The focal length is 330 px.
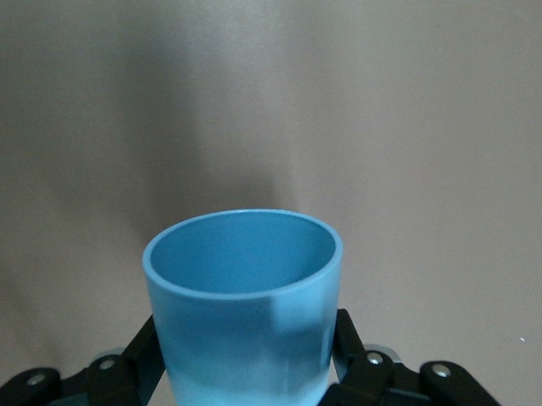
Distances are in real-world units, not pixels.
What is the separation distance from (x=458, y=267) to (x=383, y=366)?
15.2 cm

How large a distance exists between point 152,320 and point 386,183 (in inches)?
6.40

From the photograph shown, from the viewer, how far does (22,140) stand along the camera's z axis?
0.195 metres

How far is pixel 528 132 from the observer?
0.232m

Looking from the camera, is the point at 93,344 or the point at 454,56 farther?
the point at 454,56

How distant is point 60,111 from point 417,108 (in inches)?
8.97

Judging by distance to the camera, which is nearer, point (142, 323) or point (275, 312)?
point (275, 312)

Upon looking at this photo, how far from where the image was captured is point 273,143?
0.695 feet

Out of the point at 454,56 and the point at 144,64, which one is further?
the point at 454,56

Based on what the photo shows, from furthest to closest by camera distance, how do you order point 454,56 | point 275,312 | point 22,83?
point 454,56 > point 22,83 > point 275,312

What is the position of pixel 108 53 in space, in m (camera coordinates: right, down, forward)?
(-0.099, -0.092, 0.202)

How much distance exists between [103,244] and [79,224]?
0.019 metres

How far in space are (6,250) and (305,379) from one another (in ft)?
0.611

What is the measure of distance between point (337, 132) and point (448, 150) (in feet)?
0.262

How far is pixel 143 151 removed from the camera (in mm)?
204

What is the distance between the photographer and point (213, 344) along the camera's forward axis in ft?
0.355

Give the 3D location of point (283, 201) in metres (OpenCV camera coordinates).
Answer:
(0.008, -0.001, 0.212)

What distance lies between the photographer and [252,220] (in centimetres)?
16.6

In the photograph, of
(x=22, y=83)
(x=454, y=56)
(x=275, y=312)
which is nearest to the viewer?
(x=275, y=312)

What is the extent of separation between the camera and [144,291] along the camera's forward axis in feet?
0.662

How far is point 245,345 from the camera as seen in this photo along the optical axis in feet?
0.353

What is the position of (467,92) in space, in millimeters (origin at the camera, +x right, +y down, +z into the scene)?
(136, -76, 227)

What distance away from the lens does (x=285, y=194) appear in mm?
212
